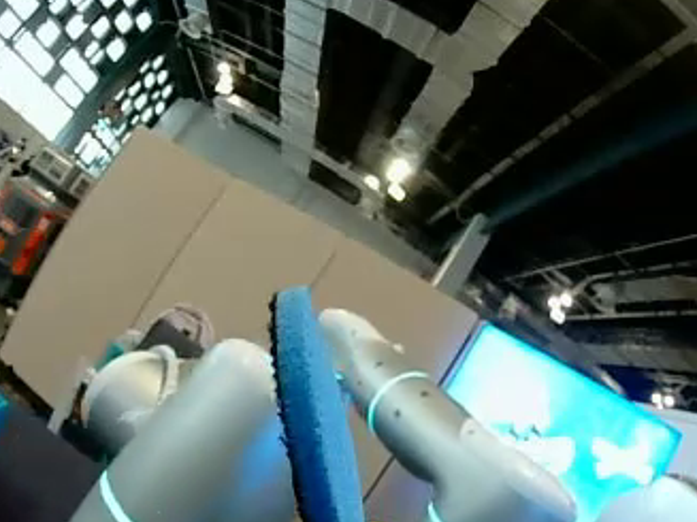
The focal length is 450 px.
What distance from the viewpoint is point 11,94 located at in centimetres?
523.7

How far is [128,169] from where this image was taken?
254.1 centimetres

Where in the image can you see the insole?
[318,512]

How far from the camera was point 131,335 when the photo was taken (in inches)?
71.19

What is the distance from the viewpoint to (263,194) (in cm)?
249.7

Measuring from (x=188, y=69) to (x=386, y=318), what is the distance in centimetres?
809.0

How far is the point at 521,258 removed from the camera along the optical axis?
740.2 cm

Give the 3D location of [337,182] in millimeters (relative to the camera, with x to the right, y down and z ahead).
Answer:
(-199, -1480, 8341)

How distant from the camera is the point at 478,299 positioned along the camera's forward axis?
794.6 cm

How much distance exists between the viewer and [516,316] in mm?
7859

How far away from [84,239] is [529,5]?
158.48 inches

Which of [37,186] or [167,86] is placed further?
[167,86]

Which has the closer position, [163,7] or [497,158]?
[497,158]

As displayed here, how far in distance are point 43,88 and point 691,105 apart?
334.75 inches

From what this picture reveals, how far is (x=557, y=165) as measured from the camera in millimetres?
5246

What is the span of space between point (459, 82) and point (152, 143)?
361.3 centimetres

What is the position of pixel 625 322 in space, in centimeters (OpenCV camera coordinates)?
(477.0, 85.6, 668.7)

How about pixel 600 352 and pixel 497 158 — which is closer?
pixel 497 158
